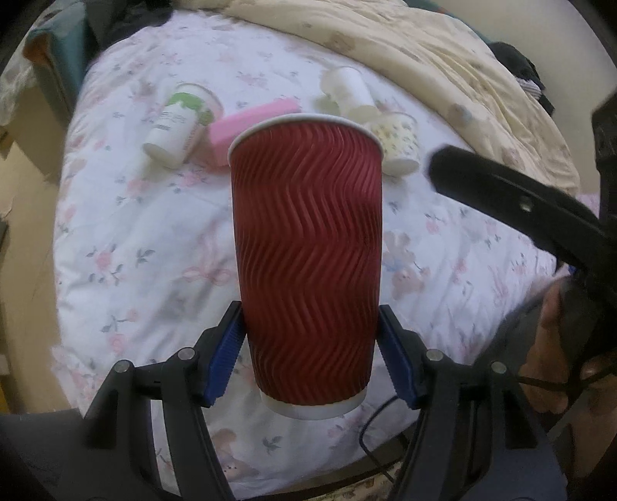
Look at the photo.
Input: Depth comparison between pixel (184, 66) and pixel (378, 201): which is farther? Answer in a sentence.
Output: I'd go with pixel (184, 66).
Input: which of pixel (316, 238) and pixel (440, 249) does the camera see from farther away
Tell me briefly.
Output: Farther: pixel (440, 249)
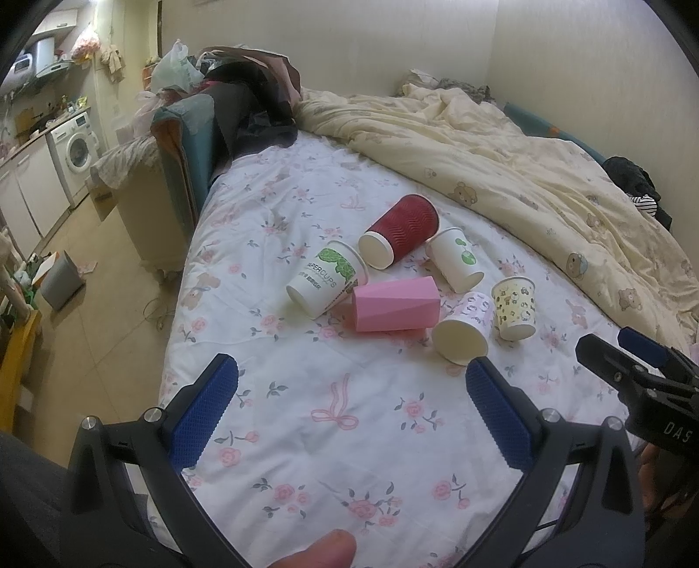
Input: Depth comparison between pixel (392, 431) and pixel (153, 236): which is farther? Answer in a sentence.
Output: I'd go with pixel (153, 236).
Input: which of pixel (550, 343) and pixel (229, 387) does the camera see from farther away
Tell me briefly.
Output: Farther: pixel (550, 343)
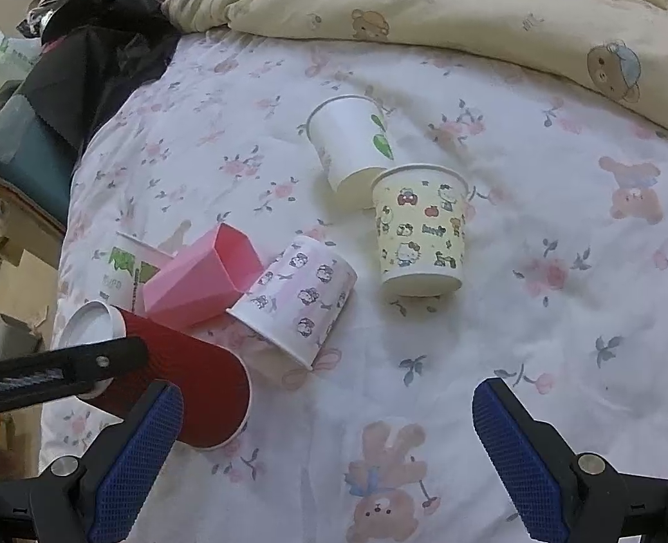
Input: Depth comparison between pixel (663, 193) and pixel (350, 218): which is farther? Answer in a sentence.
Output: I'd go with pixel (350, 218).
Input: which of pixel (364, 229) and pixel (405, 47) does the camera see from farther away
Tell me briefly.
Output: Farther: pixel (405, 47)
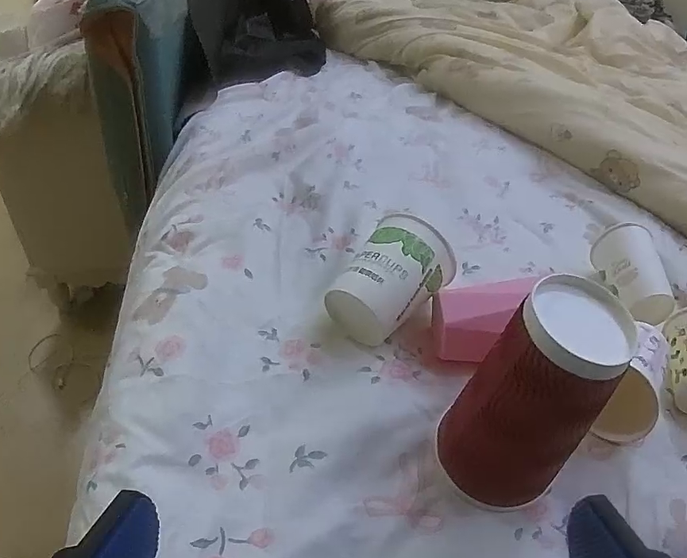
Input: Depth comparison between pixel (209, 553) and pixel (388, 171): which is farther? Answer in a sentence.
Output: I'd go with pixel (388, 171).
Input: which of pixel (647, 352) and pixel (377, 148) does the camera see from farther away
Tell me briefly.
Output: Farther: pixel (377, 148)
